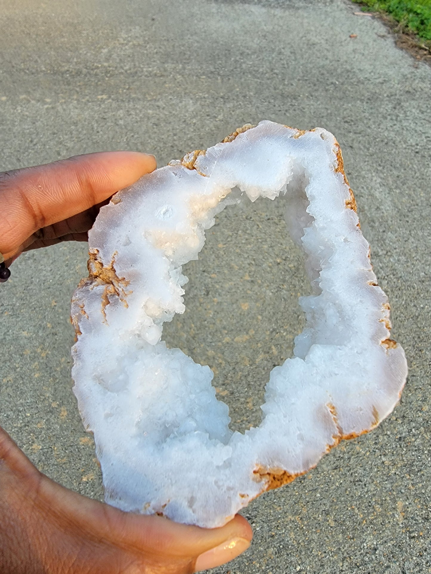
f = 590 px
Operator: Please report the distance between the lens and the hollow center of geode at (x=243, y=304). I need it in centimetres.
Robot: 15.9 centimetres
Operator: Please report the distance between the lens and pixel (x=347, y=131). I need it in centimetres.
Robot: 18.7 centimetres
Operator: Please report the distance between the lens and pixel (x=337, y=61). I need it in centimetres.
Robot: 20.2 centimetres
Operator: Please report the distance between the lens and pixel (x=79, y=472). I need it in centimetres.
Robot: 14.7 centimetres
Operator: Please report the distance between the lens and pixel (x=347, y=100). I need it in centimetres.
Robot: 19.3 centimetres
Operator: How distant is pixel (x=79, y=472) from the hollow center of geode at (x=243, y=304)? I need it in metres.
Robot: 0.060 metres
